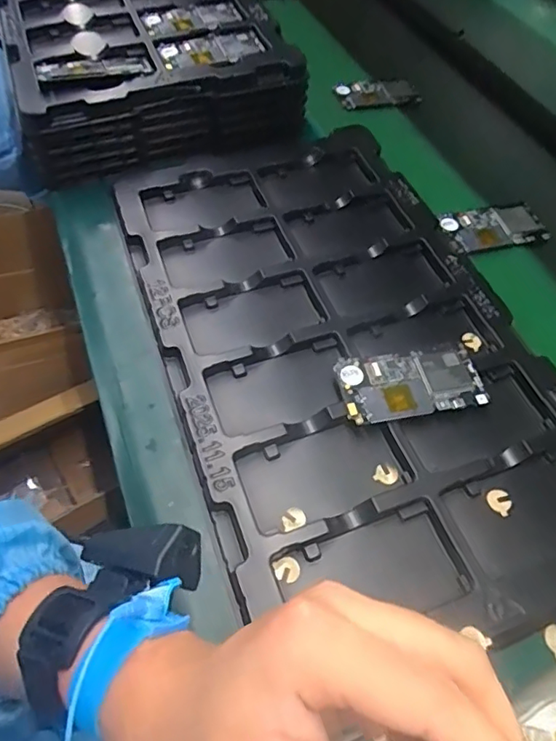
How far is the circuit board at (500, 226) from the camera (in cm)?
64.0
